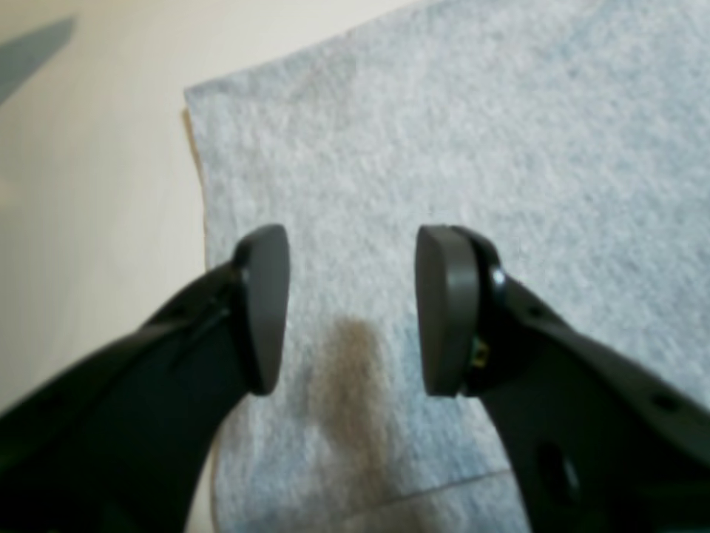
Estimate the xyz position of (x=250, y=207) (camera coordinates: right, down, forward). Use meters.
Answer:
(-0.053, -0.030, 0.204)

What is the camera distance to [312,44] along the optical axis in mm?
224

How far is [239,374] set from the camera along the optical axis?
95mm

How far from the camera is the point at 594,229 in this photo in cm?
14.7

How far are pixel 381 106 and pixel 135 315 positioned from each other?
0.164 meters

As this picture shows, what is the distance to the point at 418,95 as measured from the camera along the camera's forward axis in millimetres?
192

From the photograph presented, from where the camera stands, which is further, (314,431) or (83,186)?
(83,186)

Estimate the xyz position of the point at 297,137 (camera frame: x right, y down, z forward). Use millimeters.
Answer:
(-30, -67, 209)

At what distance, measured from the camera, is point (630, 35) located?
0.164m

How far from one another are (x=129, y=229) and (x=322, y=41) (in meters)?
0.151

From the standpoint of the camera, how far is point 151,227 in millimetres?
224

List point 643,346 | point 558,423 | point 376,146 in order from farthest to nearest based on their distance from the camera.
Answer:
1. point 376,146
2. point 643,346
3. point 558,423

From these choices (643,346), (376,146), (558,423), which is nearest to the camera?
(558,423)

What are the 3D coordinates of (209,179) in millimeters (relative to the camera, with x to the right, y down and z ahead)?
(-78, -47, 218)

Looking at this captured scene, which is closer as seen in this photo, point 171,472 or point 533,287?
point 171,472

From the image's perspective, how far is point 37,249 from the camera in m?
0.251

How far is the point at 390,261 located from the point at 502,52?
11.0 cm

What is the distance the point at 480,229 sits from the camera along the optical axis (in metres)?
0.162

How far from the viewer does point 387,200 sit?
18.1 cm

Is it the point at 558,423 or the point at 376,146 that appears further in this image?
the point at 376,146

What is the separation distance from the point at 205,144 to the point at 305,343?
12.9 cm

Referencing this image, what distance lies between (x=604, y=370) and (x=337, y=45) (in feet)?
0.688

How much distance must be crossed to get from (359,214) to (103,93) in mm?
223
